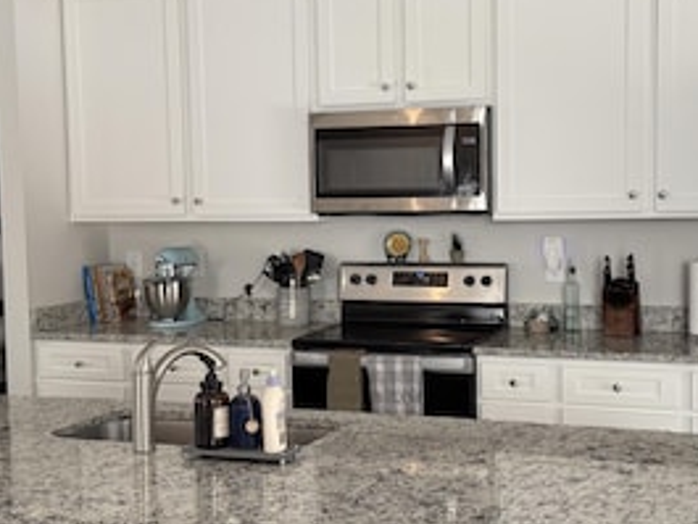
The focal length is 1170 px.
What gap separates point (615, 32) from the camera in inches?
165

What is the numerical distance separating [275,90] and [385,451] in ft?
7.88

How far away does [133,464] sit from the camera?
2505 millimetres

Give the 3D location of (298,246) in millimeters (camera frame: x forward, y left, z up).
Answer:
(5061, 216, 67)

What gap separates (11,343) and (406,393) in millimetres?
1714

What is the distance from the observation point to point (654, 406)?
396 centimetres

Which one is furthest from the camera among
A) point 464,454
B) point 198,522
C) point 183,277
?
point 183,277

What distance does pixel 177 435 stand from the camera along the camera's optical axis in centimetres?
312

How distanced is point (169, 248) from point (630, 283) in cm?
202

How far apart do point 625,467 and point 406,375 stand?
1.84 m

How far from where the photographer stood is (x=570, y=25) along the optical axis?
4.23m

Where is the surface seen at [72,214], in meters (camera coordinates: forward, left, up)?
(5.03, 1.18, 0.20)

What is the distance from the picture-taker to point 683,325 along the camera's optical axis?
446 cm

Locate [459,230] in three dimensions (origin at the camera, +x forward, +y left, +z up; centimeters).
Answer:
(479, -45, 13)

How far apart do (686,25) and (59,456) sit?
2.66m

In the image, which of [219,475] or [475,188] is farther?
[475,188]

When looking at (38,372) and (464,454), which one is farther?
(38,372)

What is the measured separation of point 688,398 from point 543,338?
633mm

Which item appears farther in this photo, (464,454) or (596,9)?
(596,9)

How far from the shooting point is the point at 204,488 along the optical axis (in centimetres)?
229

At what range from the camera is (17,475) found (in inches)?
95.8

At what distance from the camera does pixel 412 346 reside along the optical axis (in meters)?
4.24

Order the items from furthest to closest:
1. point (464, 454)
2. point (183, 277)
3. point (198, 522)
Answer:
point (183, 277) → point (464, 454) → point (198, 522)
